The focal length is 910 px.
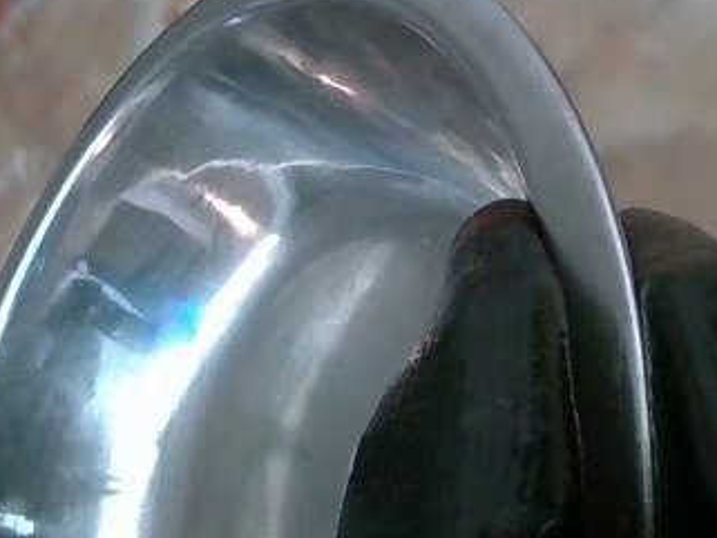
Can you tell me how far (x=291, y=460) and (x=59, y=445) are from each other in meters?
0.054

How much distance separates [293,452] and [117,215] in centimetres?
6.0

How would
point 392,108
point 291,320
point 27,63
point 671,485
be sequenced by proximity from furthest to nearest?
point 27,63
point 291,320
point 392,108
point 671,485

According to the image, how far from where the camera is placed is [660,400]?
67mm

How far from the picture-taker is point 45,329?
0.643 ft

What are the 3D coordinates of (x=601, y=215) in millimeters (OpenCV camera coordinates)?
(22, -5, 78)

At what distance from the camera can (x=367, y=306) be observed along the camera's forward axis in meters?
0.164

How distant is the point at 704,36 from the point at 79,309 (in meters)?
0.139

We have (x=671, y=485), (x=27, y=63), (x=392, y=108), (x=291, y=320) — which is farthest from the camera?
(x=27, y=63)

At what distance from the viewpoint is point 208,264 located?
0.618ft

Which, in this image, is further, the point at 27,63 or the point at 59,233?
the point at 27,63

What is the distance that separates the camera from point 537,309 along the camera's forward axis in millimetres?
70

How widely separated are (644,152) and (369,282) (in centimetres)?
6.0

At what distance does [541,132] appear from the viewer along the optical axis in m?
0.087

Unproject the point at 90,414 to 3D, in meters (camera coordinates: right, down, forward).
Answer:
(-0.053, 0.029, 0.197)

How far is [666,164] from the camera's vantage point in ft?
0.545

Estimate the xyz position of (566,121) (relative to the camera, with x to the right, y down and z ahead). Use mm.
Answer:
(20, -14, 85)

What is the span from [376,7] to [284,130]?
51mm

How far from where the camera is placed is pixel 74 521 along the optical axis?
194 millimetres

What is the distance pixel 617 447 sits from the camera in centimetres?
6.9

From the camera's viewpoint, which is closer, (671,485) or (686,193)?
(671,485)

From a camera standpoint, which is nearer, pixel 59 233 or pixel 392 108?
pixel 392 108

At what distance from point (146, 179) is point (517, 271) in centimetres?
12.5
